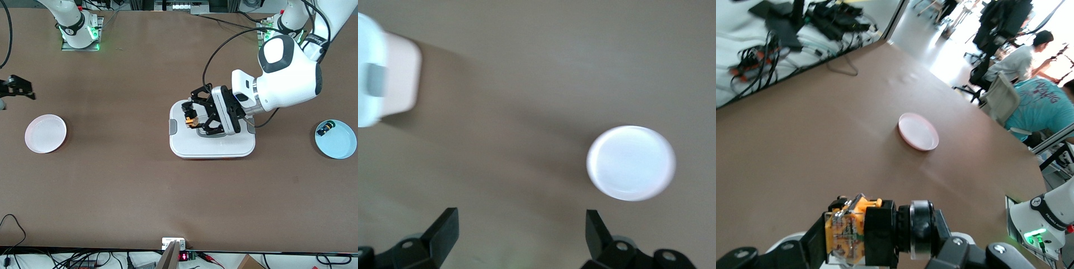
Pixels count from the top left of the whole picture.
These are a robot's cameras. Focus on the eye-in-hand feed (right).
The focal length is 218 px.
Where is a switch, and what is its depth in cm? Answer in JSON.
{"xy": [846, 233], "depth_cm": 12.7}
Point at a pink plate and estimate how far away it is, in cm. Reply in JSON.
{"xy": [918, 132], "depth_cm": 86.2}
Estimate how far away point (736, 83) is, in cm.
58.5
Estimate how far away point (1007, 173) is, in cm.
102.9
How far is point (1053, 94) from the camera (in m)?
1.506
